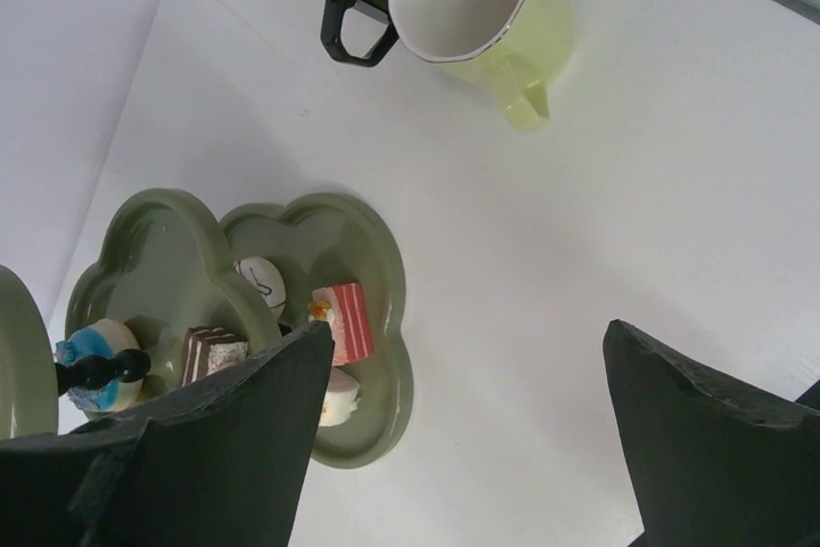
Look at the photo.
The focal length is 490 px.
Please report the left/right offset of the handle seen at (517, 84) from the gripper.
1 inch to the right
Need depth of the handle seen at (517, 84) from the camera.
Around 10 inches
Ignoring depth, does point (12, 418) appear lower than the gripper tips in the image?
Yes
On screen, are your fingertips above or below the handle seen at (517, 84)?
Below
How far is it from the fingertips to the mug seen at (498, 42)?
Around 6 inches
